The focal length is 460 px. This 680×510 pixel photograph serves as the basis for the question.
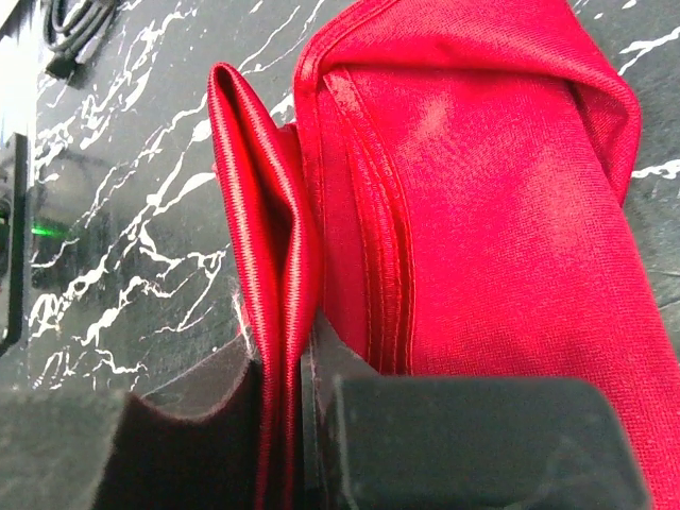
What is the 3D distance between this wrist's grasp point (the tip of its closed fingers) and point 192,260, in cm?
7.7

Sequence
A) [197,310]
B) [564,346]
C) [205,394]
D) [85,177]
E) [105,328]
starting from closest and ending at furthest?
1. [205,394]
2. [564,346]
3. [197,310]
4. [105,328]
5. [85,177]

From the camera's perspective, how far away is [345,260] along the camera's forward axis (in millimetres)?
139

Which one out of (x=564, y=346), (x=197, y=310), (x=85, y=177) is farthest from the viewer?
(x=85, y=177)

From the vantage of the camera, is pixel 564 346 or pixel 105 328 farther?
pixel 105 328

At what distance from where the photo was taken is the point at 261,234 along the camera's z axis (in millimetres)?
109

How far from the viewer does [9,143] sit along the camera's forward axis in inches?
15.19

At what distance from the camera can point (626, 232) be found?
0.354 feet

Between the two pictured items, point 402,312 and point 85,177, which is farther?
point 85,177

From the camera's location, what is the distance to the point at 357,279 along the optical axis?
13.8cm

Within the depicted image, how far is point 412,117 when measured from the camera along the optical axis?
141mm

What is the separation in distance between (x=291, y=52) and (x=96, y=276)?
16.2 centimetres

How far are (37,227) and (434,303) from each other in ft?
1.01

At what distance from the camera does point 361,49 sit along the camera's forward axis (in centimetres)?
13.9

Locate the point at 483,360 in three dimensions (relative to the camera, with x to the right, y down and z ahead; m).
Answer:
(0.036, 0.027, 0.119)

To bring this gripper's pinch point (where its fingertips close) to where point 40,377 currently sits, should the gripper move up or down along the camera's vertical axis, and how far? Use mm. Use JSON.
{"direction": "down", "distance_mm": 54}

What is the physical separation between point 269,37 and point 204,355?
14.6 centimetres

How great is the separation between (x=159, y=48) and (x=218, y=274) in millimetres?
166

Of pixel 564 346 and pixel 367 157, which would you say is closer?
pixel 564 346

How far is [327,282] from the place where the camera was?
135 millimetres

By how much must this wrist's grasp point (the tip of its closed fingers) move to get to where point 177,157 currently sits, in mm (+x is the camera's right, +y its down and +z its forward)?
(-66, -69, 83)

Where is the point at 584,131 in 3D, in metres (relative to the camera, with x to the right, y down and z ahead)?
(0.060, -0.030, 0.116)

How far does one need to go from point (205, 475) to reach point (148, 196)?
21.0cm

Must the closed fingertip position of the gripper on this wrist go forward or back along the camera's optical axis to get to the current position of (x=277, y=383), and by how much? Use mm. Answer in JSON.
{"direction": "back", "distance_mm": 55}

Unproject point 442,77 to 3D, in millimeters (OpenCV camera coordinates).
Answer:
(30, -53, 138)

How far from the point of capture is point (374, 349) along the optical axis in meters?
0.13
